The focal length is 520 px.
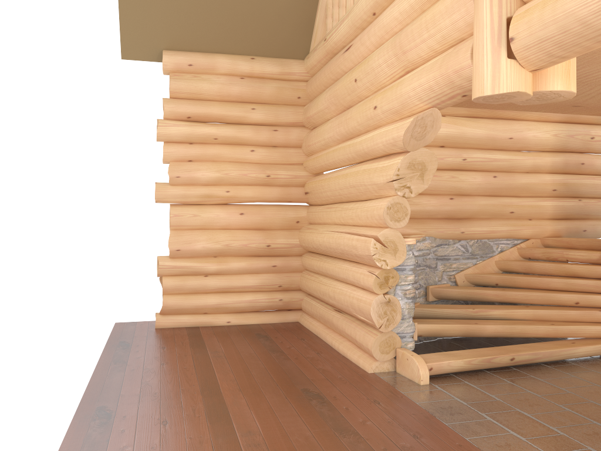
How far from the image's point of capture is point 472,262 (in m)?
7.64

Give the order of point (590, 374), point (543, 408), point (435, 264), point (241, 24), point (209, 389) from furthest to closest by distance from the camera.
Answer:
1. point (241, 24)
2. point (435, 264)
3. point (590, 374)
4. point (209, 389)
5. point (543, 408)

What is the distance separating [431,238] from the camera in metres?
7.38

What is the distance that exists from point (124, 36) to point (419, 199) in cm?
506

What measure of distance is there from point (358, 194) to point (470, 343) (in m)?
2.68

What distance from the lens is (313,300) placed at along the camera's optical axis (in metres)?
8.37

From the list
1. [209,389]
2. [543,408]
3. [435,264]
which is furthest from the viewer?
[435,264]

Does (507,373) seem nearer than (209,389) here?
No

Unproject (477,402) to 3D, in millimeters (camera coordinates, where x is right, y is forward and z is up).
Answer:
(1665, 4897, -1665)

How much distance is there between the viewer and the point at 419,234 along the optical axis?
7.32m

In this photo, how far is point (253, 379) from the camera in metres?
5.62

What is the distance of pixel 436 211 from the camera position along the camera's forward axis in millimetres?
7316

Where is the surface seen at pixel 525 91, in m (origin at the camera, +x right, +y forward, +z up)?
(1.55, 3.59, 0.92)

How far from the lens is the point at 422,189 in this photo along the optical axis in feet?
18.5

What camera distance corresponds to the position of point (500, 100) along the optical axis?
3.80 m

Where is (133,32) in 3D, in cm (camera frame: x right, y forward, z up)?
(-254, 791, 293)

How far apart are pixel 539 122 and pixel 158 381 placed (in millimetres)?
6435

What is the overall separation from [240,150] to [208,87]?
43.6 inches

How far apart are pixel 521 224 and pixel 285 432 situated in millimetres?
5143

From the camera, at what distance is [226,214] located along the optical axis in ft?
27.8

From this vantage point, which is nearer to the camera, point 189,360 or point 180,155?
point 189,360

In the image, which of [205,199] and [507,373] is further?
[205,199]

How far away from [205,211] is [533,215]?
5.04m
